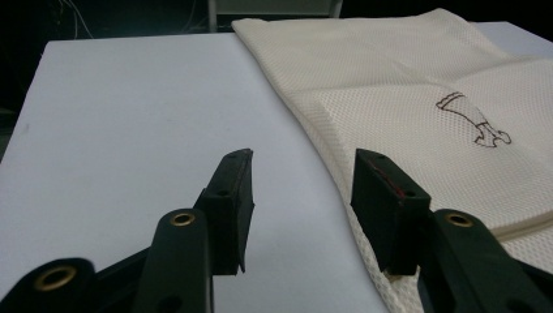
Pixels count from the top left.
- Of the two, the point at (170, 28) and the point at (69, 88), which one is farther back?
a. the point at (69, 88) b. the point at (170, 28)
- b
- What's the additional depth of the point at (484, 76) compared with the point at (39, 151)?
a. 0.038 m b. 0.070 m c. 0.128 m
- c
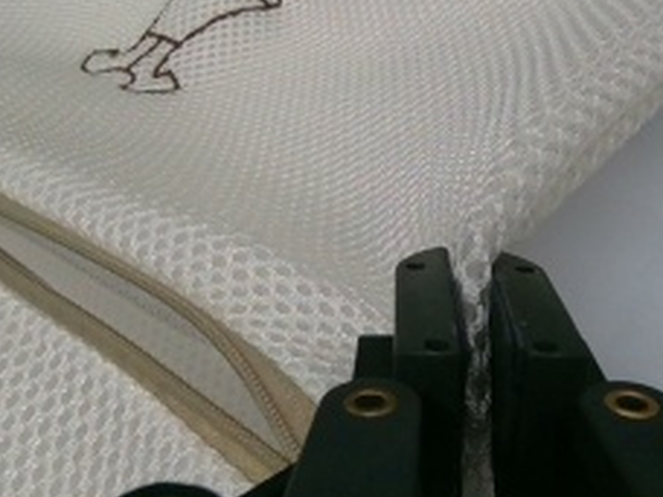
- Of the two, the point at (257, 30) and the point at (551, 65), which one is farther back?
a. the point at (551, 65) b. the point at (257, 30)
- b
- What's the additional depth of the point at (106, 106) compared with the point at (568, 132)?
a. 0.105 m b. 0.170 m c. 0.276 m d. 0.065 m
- a
